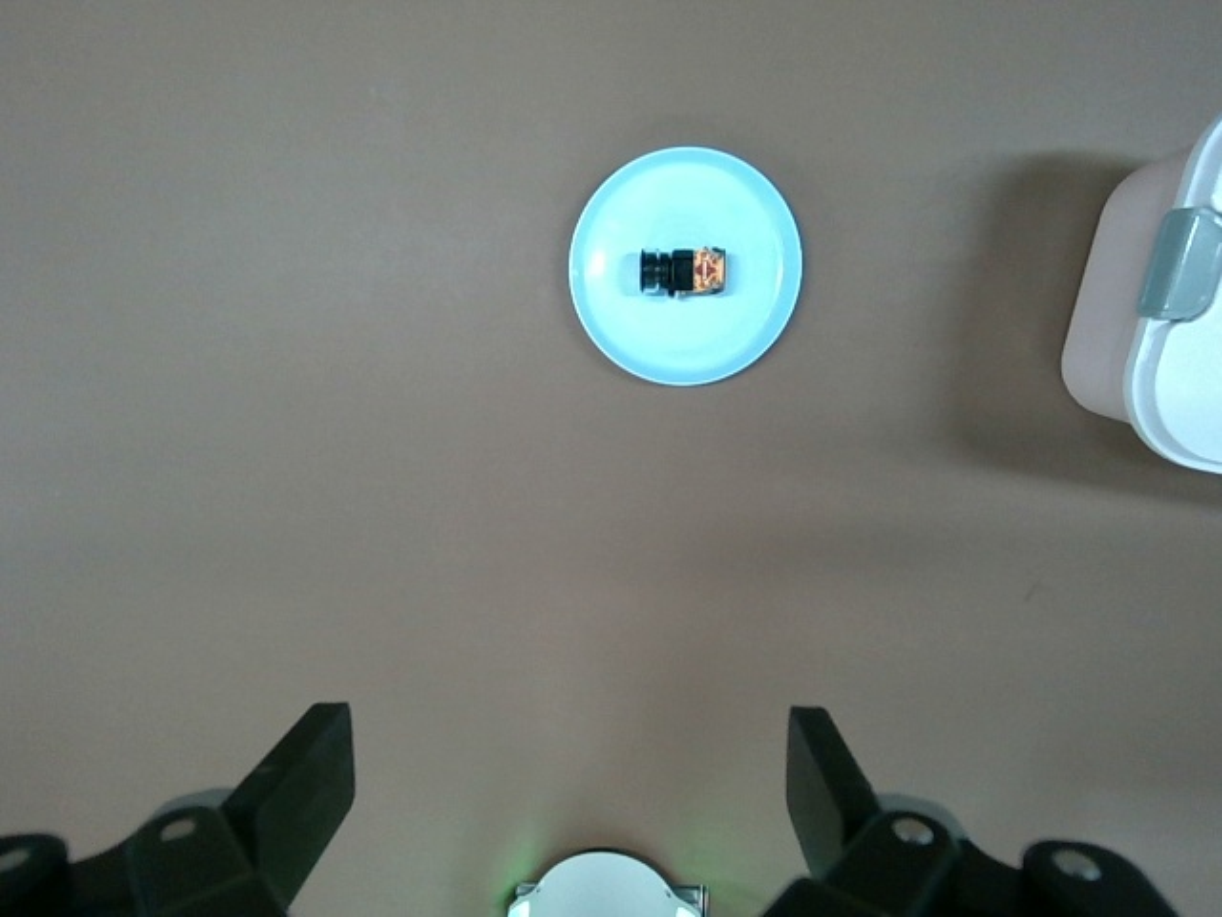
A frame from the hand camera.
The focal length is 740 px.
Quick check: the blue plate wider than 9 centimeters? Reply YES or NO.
YES

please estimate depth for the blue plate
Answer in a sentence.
In this image, the depth of the blue plate is roughly 59 centimeters.

